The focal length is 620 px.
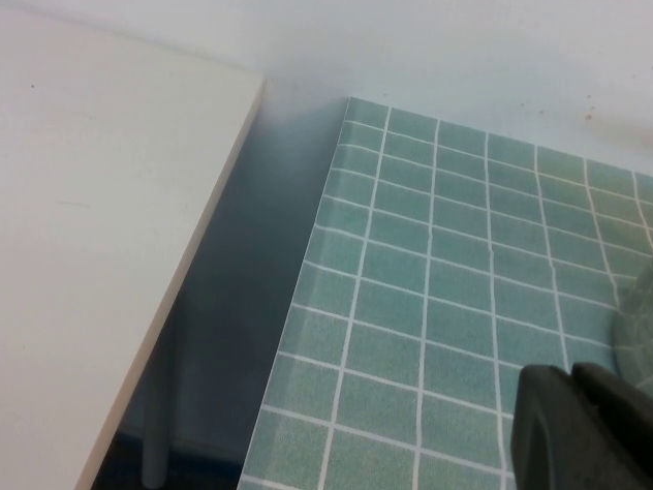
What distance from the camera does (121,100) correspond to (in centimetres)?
55.3

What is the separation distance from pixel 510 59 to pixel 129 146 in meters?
0.354

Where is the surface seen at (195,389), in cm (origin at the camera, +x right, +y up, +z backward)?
(-20.5, -22.6, -97.7)

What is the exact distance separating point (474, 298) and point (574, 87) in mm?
266

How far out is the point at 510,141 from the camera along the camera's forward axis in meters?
0.643

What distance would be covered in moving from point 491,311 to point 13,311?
1.030 ft

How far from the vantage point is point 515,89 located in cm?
60.9

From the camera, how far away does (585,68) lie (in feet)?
1.918

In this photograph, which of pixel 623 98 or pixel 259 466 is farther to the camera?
pixel 623 98

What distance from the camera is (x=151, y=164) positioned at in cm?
49.7

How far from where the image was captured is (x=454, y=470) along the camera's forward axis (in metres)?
0.348

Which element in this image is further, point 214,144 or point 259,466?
point 214,144

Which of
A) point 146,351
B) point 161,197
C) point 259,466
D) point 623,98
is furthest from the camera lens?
point 623,98

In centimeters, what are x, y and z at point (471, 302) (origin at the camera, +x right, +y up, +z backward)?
(10.6, -4.2, -45.5)

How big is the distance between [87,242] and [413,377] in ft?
0.765

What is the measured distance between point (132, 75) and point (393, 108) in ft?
0.837

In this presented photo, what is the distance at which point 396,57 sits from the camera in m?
0.605

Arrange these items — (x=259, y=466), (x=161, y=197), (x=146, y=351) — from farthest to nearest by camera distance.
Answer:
1. (x=161, y=197)
2. (x=146, y=351)
3. (x=259, y=466)

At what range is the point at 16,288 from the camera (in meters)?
0.380

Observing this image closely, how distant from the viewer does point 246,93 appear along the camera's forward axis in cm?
61.1

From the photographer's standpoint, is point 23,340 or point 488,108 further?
point 488,108

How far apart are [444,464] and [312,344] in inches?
4.14

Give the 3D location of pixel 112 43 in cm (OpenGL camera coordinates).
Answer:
(-21.1, 19.8, -62.2)
